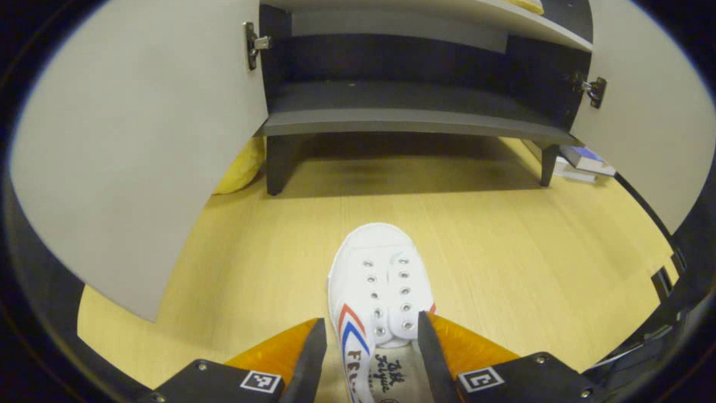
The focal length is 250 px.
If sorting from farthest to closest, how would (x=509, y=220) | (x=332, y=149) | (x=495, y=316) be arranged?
(x=332, y=149) → (x=509, y=220) → (x=495, y=316)

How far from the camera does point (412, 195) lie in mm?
324

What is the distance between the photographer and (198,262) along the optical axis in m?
0.24

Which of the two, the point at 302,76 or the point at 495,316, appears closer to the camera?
the point at 495,316

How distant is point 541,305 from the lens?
184mm

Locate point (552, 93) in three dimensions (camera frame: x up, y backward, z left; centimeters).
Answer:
(22.2, -29.2, -34.6)

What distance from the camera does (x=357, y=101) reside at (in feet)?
0.96

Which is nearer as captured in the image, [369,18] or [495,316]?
[495,316]

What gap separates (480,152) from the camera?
41.5 centimetres

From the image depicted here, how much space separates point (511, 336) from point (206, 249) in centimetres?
35.4

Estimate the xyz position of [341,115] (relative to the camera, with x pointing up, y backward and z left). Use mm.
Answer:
(107, -253, 18)

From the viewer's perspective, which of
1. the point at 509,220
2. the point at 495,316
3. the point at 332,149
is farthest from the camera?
the point at 332,149

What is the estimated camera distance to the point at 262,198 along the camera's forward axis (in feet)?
1.06

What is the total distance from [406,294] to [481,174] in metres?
0.28

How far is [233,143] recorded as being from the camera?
7.09 inches

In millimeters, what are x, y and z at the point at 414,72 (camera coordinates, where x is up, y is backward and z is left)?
(294, -417, -110)

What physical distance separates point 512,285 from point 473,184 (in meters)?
0.19

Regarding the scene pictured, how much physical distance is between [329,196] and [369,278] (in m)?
0.16

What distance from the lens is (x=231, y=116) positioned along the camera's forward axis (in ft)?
0.56

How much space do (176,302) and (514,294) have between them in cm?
37.0

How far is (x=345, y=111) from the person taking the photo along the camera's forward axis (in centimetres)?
26.3

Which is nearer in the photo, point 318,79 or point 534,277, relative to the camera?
point 534,277

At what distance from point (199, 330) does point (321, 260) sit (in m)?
0.16
